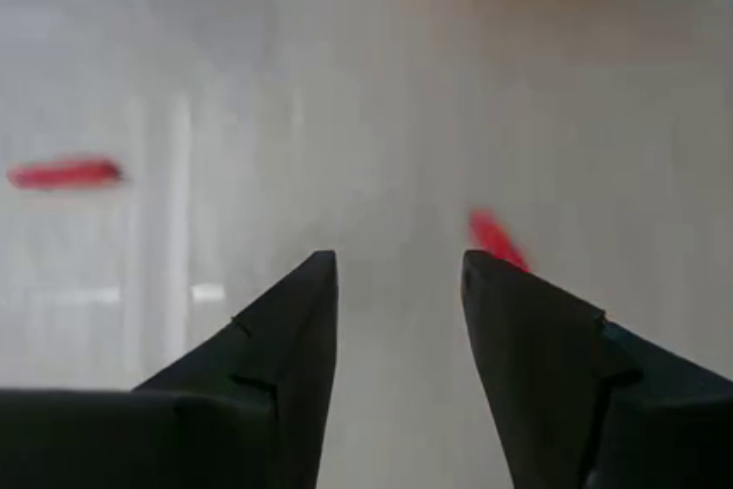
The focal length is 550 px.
### how far is the red chilli at [490, 237] off the gripper centerline, left or right? Give it in mm. A rough figure will do. Format: JSON Use signs: + is right.
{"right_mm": 66}

### How far ahead along the tool axis is the red chilli at [490, 237] from the TCP? Give it in mm. A rough figure will do. Format: JSON
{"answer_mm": 176}

